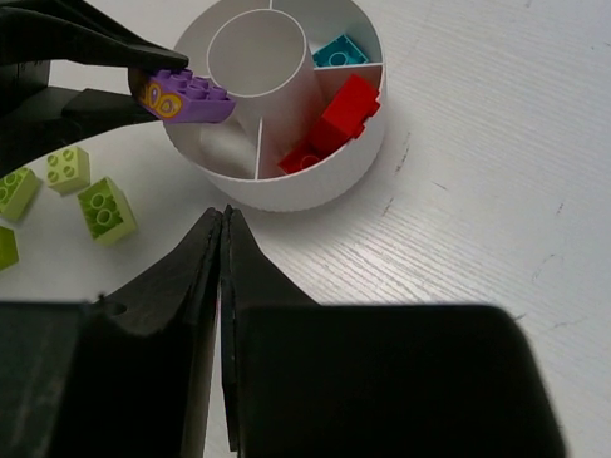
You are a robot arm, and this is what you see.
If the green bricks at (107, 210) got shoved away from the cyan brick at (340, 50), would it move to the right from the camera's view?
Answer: No.
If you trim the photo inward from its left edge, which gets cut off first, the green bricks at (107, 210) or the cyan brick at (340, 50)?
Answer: The green bricks.
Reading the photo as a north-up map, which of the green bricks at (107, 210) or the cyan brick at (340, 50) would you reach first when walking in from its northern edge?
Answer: The cyan brick.
